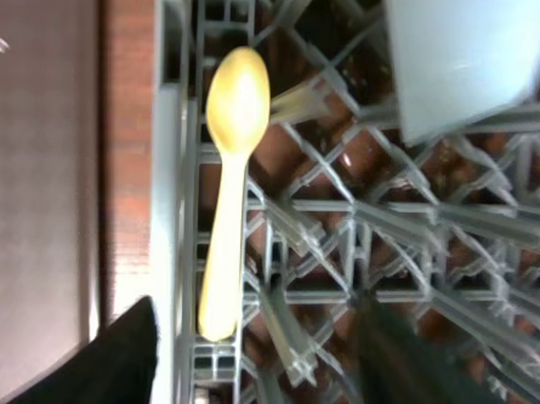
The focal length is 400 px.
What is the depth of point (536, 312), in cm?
24.4
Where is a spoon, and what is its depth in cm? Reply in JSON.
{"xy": [239, 92], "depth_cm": 19.5}
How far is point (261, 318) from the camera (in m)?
0.24
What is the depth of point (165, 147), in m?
0.13
